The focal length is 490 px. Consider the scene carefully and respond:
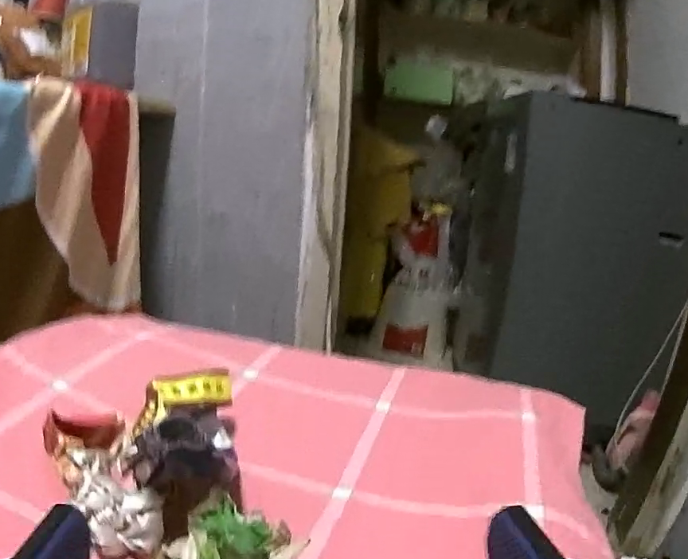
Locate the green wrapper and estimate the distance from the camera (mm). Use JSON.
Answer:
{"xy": [233, 558], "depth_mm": 161}

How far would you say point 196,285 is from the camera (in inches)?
29.71

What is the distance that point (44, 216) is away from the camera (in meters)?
0.437

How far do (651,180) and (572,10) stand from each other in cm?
112.0

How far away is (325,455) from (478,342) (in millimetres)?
1044

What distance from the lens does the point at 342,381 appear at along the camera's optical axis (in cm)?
37.6

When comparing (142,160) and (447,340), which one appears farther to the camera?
(447,340)

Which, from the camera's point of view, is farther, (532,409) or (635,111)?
(635,111)

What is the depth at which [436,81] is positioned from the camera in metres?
1.686

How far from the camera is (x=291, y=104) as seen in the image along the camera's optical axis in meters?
0.671

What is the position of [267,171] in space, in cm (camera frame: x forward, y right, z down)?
(70.0, -10.8, -16.0)

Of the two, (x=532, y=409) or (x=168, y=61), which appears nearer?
(x=532, y=409)

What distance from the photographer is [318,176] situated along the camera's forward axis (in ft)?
2.303

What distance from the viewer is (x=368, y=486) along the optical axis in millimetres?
254

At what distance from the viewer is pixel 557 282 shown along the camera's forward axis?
101.8 cm

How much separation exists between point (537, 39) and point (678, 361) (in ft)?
4.746

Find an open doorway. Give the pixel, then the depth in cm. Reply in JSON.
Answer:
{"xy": [512, 116], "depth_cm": 105.5}

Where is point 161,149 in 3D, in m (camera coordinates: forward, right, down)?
(0.704, -0.274, -0.210)

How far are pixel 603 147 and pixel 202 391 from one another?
3.286 feet
